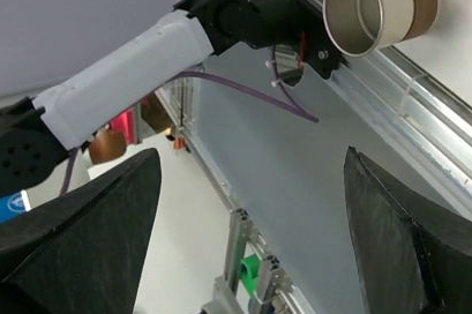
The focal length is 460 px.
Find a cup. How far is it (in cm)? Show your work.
Position in the image: (361, 23)
Opposite edges: (323, 13), (438, 8)
Size in pixels = sqrt((438 - 323)^2 + (13 - 8)^2) = 115 px
Real size ≈ 10.3 cm
Distance from the camera = focal length * real size / size in pixels = 460 * 10.3 / 115 = 41.2 cm
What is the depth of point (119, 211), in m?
0.107
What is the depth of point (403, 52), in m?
0.468
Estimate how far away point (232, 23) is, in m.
0.523
